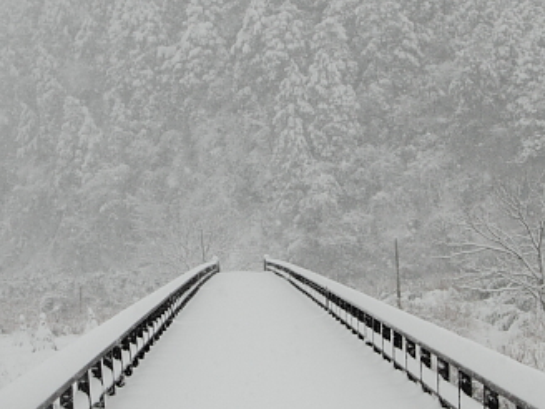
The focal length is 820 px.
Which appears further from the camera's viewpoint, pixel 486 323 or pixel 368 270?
pixel 368 270

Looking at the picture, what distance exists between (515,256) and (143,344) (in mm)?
20367

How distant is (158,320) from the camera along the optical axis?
15.1 m

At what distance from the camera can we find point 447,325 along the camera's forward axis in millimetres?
23813

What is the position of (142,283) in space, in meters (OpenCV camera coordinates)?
(-11.23, 6.75, 70.64)

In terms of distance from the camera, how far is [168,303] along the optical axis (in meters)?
15.9

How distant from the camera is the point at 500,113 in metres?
76.9

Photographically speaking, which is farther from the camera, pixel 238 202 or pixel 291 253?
pixel 238 202

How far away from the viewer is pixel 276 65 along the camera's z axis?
77707mm

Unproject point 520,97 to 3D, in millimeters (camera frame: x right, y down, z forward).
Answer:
(21853, -9497, 73045)

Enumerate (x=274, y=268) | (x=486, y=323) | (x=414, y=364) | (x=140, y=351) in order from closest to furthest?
(x=414, y=364), (x=140, y=351), (x=486, y=323), (x=274, y=268)

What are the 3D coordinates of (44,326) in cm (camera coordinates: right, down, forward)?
(-531, 283, 1905)

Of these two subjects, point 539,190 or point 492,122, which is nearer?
point 539,190

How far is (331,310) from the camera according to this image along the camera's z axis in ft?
58.0

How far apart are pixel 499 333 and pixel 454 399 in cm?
1635

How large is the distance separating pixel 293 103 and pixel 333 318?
5530cm

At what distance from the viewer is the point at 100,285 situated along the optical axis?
72038mm

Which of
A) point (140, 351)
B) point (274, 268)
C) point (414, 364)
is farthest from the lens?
point (274, 268)

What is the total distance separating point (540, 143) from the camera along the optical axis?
7014 cm

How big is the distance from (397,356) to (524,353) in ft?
27.0

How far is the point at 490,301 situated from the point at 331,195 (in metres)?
36.6

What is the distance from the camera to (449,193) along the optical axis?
75.3 m

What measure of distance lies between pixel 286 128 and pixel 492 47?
71.5ft
